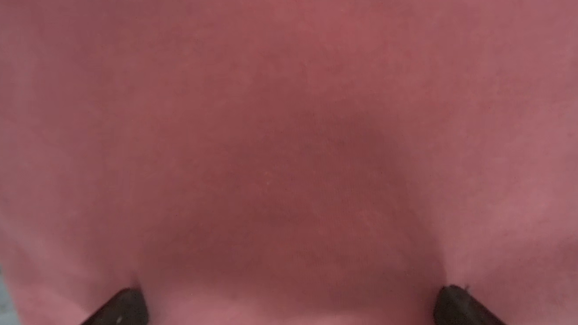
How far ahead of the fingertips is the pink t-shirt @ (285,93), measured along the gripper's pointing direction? 2.8 centimeters more.
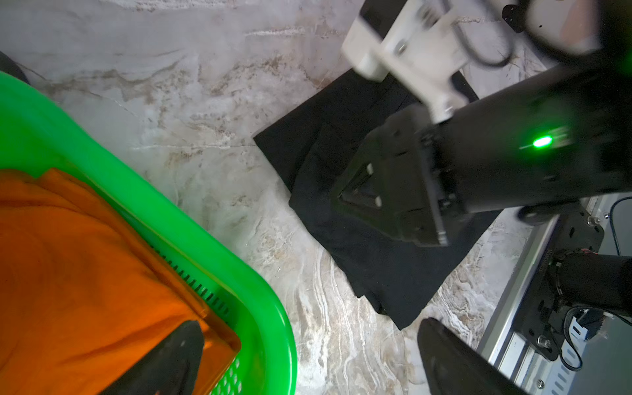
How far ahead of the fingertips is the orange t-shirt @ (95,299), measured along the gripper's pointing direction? 5.6 centimeters more.
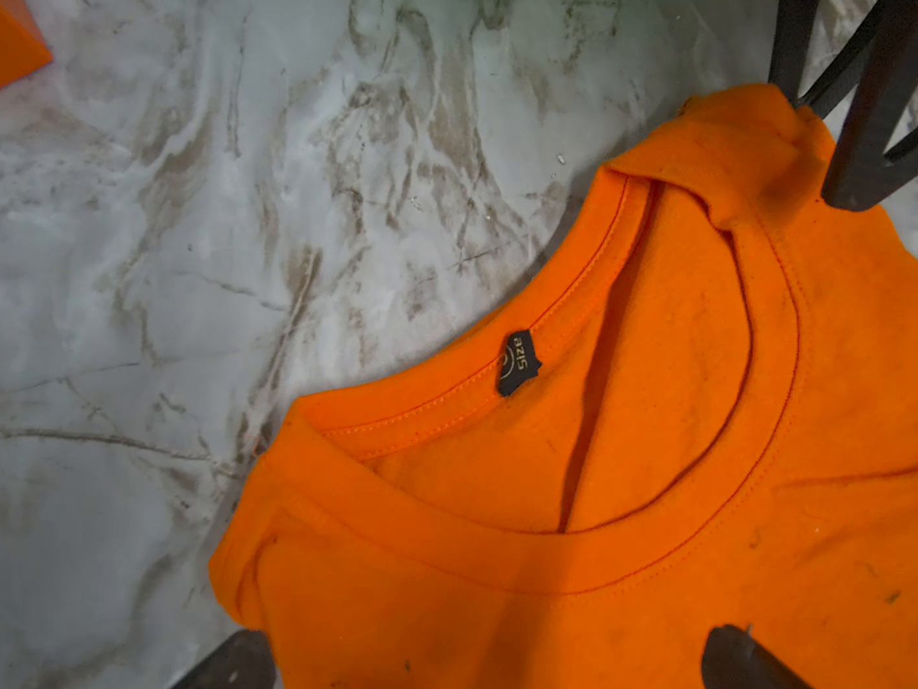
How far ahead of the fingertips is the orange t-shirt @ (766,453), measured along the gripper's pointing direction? 6.3 centimeters more.
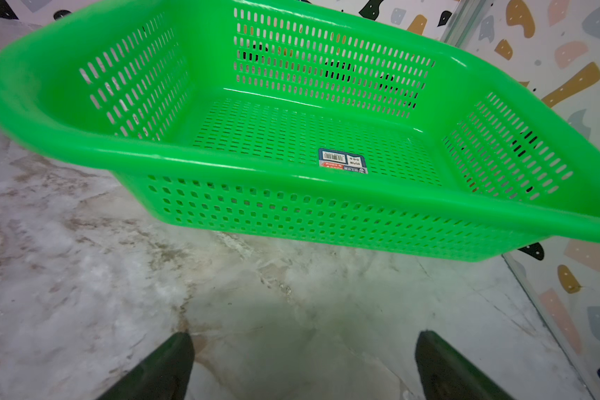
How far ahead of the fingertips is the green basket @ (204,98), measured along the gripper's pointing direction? 24.0 centimeters more.
